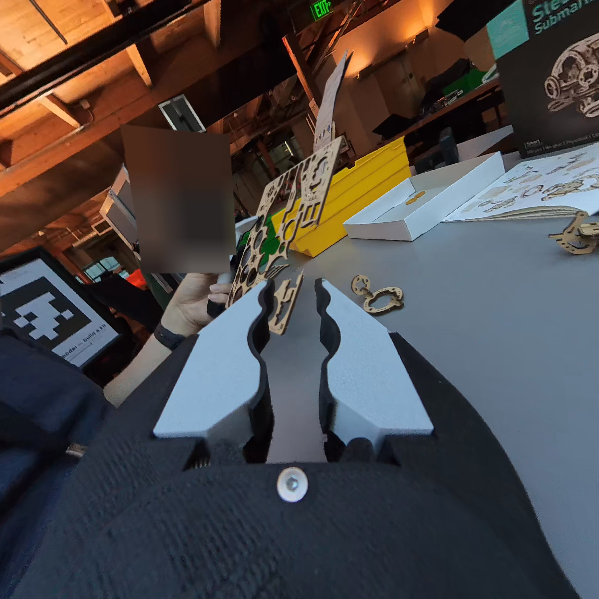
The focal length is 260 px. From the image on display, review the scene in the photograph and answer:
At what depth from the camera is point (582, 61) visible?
0.903 ft

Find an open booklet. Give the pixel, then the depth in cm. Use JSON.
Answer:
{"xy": [542, 190], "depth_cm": 26.4}

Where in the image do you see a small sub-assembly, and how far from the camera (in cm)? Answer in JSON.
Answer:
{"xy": [579, 237], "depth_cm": 17.9}

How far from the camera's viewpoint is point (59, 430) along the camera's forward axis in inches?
8.33

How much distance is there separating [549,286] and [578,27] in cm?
29.2

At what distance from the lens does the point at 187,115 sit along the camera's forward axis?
2200 mm

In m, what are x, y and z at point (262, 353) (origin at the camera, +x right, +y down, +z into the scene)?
(-0.045, 0.067, 0.322)

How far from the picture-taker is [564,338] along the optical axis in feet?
0.476

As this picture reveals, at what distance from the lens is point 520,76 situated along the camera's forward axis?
0.323 meters

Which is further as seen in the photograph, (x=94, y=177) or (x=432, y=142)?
(x=94, y=177)

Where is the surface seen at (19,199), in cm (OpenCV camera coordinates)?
(-433.8, -154.5, 404.6)

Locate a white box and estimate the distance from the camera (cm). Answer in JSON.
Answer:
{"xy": [424, 207], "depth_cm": 34.3}

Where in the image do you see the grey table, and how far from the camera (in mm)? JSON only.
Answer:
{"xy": [491, 328], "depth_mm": 175}

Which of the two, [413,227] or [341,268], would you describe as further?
[341,268]

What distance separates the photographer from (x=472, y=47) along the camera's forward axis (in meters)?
1.605

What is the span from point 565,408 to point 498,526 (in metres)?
0.111

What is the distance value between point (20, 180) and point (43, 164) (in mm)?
413

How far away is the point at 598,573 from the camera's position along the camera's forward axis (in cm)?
8.1

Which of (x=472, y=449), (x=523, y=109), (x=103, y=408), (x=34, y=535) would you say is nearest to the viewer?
(x=472, y=449)

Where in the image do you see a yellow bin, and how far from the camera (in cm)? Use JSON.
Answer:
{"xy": [349, 200], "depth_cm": 52.4}

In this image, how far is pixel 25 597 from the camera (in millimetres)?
40

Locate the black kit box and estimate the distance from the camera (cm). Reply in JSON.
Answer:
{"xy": [558, 75], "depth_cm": 29.5}

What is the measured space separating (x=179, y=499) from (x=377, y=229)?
41.2 centimetres
